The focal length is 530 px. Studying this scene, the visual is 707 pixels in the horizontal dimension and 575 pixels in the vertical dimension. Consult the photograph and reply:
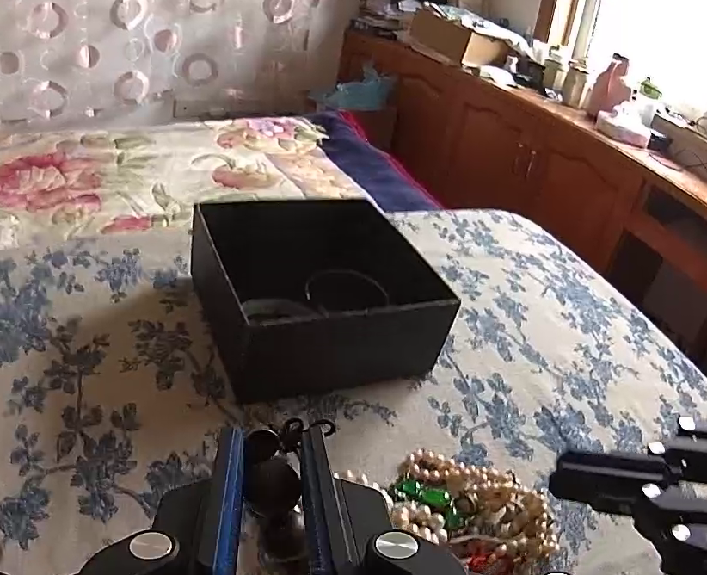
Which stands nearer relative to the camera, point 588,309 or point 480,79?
point 588,309

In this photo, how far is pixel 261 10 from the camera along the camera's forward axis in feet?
6.411

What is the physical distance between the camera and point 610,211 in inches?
53.68

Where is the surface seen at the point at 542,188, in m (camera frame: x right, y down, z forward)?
(0.590, -0.307, 1.551)

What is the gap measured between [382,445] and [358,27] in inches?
90.88

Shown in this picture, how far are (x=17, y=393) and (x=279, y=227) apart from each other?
203 millimetres

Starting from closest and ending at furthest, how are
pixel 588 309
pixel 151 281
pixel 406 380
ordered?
pixel 406 380 → pixel 151 281 → pixel 588 309

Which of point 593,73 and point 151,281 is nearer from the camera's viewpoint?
point 151,281

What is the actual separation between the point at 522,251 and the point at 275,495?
447mm

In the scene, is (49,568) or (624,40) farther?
(624,40)

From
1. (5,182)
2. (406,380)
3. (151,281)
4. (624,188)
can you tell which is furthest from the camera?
(624,188)

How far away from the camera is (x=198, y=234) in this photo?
1.058 ft

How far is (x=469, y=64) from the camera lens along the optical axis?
1.758 metres

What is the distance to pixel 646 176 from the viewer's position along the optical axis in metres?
1.242

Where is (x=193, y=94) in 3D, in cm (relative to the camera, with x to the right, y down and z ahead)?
(-64.2, -81.5, 203.5)

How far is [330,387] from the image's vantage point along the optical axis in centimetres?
29.5

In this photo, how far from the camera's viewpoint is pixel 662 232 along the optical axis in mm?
1228

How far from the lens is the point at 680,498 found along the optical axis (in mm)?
173

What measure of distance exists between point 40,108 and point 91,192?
1078 millimetres

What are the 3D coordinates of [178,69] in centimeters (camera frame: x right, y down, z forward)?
(-68.4, -90.1, 194.5)

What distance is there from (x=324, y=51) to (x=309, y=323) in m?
2.229

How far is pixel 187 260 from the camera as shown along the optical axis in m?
0.374

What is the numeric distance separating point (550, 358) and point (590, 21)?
200.7 cm
